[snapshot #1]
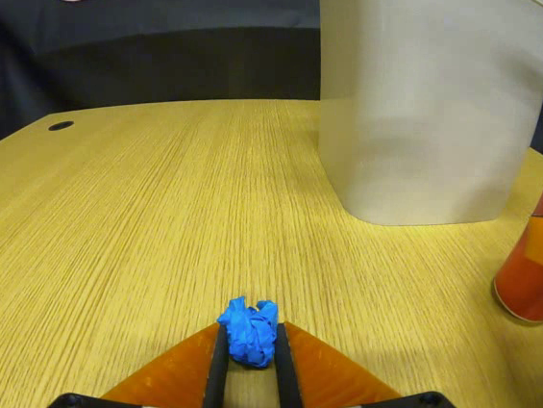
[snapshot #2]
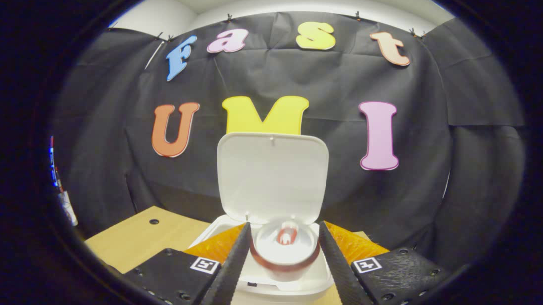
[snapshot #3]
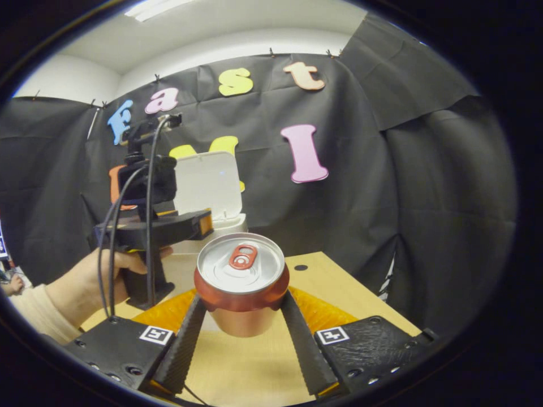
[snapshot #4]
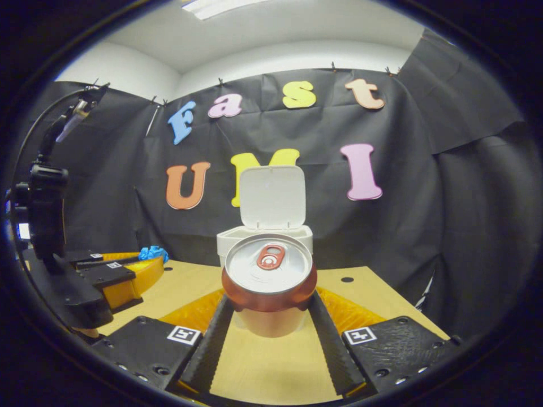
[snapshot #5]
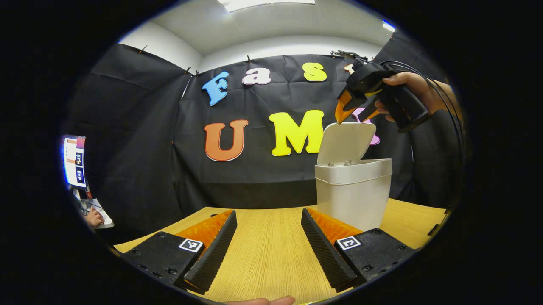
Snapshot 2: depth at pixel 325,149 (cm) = 24
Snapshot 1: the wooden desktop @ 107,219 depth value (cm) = 23
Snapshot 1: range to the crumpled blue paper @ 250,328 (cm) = 13
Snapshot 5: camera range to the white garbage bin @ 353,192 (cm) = 24
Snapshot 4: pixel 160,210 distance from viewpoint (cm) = 97
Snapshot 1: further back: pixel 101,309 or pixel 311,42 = pixel 311,42
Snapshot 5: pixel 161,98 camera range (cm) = 62
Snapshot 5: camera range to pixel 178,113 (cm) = 76
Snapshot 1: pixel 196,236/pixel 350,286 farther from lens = pixel 196,236
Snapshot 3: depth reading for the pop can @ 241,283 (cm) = 9
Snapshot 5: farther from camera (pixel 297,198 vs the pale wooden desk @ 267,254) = pixel 297,198
